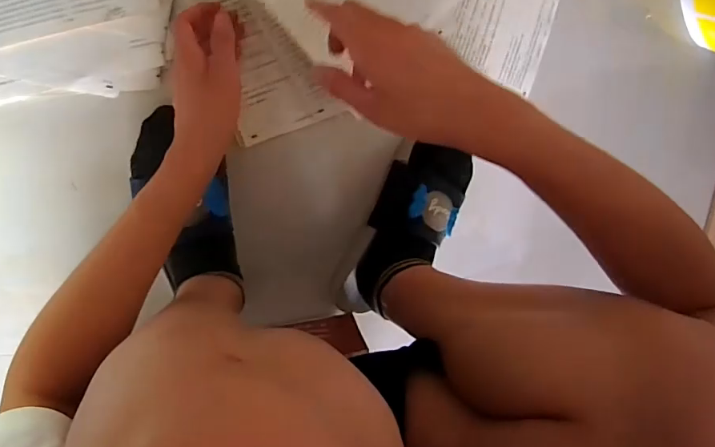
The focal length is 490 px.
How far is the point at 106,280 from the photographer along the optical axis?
0.33 meters

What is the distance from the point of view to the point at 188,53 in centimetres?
38.6

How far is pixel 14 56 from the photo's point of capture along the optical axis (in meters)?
0.39

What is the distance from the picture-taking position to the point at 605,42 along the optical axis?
0.77m

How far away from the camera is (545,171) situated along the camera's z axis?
0.34 metres

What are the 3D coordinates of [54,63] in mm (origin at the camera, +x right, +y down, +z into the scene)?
(-301, -158, 407)

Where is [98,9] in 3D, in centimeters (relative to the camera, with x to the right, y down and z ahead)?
(-24.5, -20.7, 39.5)

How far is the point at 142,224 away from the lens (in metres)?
0.36

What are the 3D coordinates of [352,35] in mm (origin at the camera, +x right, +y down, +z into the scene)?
(0, -132, 334)

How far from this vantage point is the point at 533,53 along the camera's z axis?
617 millimetres

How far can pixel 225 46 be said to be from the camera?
1.276 ft

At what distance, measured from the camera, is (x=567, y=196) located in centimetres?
33.6
